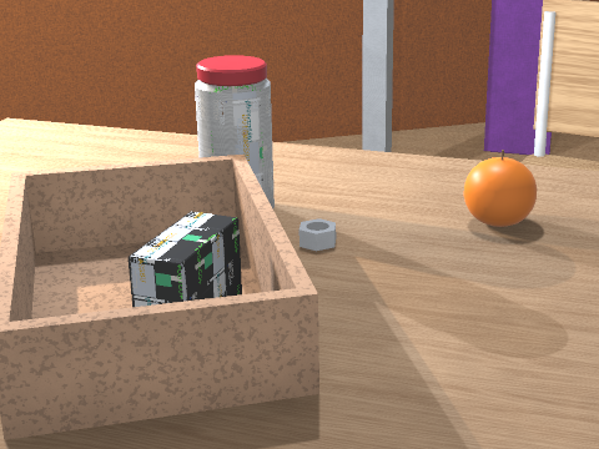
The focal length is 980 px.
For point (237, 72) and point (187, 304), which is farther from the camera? point (237, 72)
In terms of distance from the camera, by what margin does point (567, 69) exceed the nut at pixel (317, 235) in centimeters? about 145.6 cm
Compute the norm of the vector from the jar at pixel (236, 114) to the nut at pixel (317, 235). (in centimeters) about 13.5 cm
